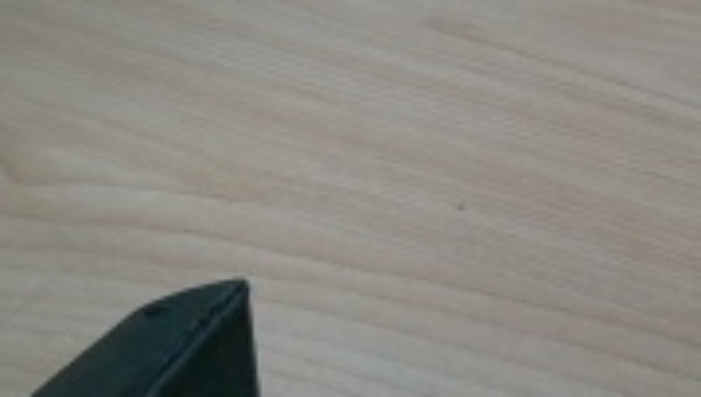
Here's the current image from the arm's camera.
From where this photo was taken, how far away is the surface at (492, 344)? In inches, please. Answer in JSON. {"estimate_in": 7.3}
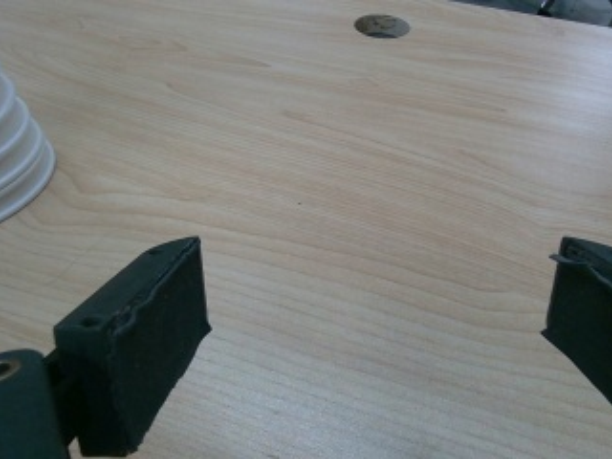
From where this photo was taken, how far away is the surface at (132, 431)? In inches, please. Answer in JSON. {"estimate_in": 2.8}
